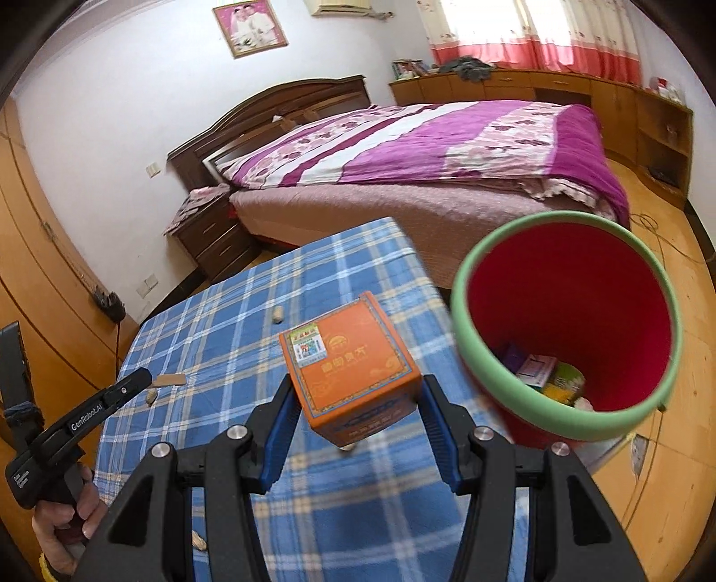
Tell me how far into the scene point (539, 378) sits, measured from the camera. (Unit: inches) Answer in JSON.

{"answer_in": 12.6}

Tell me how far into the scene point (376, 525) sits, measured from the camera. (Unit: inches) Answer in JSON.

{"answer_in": 5.6}

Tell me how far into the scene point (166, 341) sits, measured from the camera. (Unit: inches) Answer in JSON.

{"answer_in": 15.4}

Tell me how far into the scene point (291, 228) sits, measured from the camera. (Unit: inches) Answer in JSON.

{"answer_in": 48.4}

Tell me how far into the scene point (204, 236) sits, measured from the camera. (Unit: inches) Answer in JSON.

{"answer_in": 58.6}

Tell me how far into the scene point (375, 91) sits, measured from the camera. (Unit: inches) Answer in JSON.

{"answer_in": 93.9}

